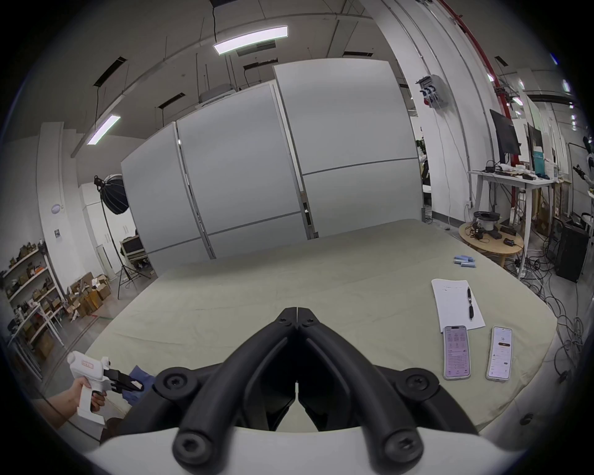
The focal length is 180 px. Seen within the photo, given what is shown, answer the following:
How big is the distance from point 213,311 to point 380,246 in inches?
33.27

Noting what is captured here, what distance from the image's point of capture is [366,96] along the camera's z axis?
3.790 ft

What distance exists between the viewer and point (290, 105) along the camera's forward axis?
1198 millimetres

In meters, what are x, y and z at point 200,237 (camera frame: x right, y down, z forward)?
(-0.947, 0.000, 1.564)

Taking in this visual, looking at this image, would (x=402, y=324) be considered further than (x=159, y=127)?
No

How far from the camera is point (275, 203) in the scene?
58.09 inches

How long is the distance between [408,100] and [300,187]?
6.025 m

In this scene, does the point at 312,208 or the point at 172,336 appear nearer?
the point at 172,336

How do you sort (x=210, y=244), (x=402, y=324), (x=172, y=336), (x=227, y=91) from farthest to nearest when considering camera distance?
(x=227, y=91) > (x=210, y=244) > (x=172, y=336) > (x=402, y=324)

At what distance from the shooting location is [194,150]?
1.309 meters

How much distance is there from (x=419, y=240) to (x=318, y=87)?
1429 mm

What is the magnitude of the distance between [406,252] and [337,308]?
450mm

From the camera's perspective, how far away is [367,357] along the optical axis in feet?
1.114

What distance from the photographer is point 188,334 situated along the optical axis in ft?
1.688

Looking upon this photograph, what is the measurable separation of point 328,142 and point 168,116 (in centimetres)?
823.6

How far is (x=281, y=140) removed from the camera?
1.303 metres

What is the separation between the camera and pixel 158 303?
740 mm

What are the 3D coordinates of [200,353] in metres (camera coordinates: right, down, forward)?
(-0.309, 0.371, 0.434)

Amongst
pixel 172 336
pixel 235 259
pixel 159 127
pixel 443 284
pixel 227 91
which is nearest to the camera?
pixel 443 284

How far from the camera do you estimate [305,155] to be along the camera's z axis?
1339 mm

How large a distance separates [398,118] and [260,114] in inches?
49.00

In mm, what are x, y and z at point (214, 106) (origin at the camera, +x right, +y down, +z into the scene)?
(-743, -1180, 1182)
